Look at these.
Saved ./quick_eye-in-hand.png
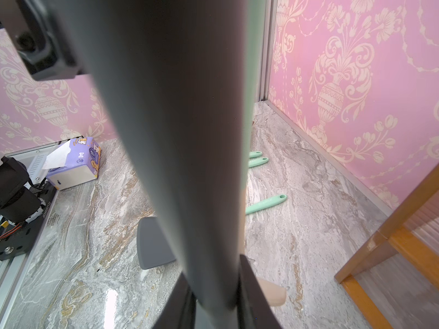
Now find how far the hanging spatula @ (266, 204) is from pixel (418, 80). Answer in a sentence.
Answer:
Pixel (418, 80) and the hanging spatula @ (266, 204) are 32.1 centimetres apart.
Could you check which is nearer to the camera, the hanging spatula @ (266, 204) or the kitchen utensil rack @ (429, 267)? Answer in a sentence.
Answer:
Measured from the camera, the closer of the hanging spatula @ (266, 204) and the kitchen utensil rack @ (429, 267) is the kitchen utensil rack.
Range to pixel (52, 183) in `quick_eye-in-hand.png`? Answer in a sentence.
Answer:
The camera sees pixel (52, 183) in `quick_eye-in-hand.png` at a depth of 46.7 centimetres.
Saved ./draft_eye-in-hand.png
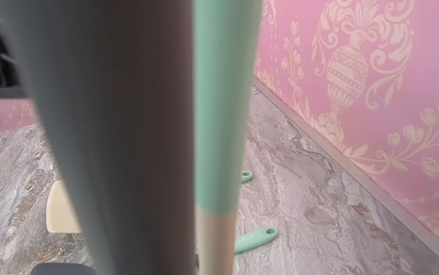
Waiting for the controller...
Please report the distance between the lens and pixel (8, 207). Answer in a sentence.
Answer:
The camera is separated from pixel (8, 207) by 42.1 centimetres.
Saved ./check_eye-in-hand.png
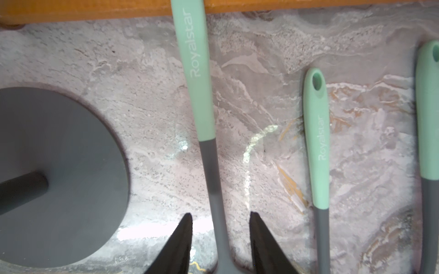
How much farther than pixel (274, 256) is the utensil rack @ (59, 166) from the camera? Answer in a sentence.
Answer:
The utensil rack @ (59, 166) is farther from the camera than pixel (274, 256) by 5.8 centimetres.
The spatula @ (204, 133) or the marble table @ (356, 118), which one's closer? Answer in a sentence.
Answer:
Measured from the camera, the closer of the marble table @ (356, 118) and the spatula @ (204, 133) is the spatula.
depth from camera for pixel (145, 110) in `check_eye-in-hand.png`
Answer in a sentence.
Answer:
Pixel (145, 110) in `check_eye-in-hand.png` has a depth from the camera of 12.5 centimetres.
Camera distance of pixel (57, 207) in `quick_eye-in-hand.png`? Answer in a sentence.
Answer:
Looking through the camera, pixel (57, 207) in `quick_eye-in-hand.png` is about 45.2 centimetres away.
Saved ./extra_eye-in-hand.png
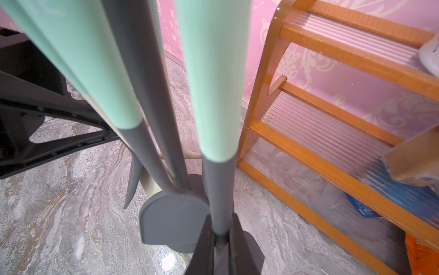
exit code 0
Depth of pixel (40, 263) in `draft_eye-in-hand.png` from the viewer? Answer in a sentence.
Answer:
The range from the camera to pixel (40, 263) in `draft_eye-in-hand.png` is 32.7 centimetres.
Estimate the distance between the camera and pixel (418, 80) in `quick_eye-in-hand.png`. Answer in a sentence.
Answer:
The picture puts pixel (418, 80) in `quick_eye-in-hand.png` at a depth of 30.7 centimetres.
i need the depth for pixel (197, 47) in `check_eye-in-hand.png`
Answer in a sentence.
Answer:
The camera depth at pixel (197, 47) in `check_eye-in-hand.png` is 9.3 centimetres.
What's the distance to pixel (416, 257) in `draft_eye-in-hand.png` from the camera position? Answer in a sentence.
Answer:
The z-distance from the camera to pixel (416, 257) in `draft_eye-in-hand.png` is 41.0 centimetres.
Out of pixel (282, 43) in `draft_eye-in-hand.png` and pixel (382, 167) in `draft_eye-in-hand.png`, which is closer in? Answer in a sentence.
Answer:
Out of pixel (282, 43) in `draft_eye-in-hand.png` and pixel (382, 167) in `draft_eye-in-hand.png`, closest to the camera is pixel (382, 167) in `draft_eye-in-hand.png`.
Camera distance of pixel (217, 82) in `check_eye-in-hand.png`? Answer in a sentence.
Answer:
Pixel (217, 82) in `check_eye-in-hand.png` lies at roughly 12.6 centimetres from the camera.
